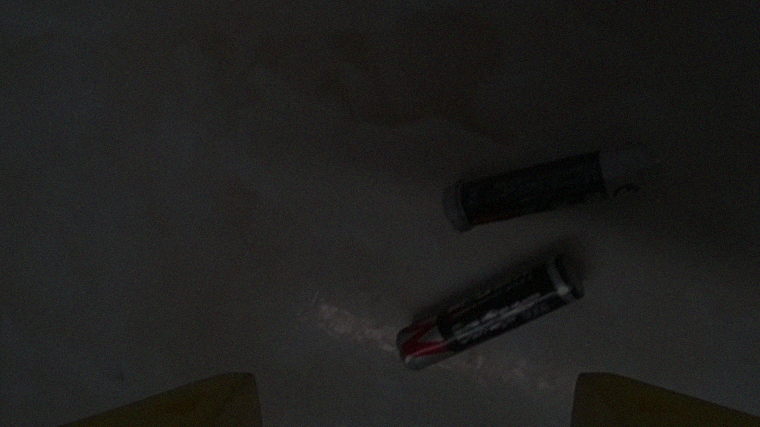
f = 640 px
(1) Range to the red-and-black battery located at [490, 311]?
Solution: 13 cm
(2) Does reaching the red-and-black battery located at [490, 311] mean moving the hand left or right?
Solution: right
